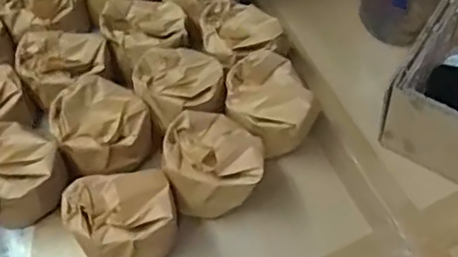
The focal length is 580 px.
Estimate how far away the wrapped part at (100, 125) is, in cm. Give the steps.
Opposite edges: (49, 125), (153, 125)
Physical span ≈ 9.5 cm
Apparent span = 153 - 49 = 104 px
Distance = focal length × physical span / apparent span = 580 × 9.5 / 104 = 53.0 cm
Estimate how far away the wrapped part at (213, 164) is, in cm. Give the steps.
Opposite edges: (213, 113), (213, 219)
Physical span ≈ 9.2 cm
Apparent span = 219 - 113 = 106 px
Distance = focal length × physical span / apparent span = 580 × 9.2 / 106 = 50.3 cm
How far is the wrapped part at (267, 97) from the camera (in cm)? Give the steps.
Opposite edges: (234, 63), (302, 141)
Physical span ≈ 9.5 cm
Apparent span = √((302 - 234)² + (141 - 63)²) = 103 px
Distance = focal length × physical span / apparent span = 580 × 9.5 / 103 = 53.5 cm
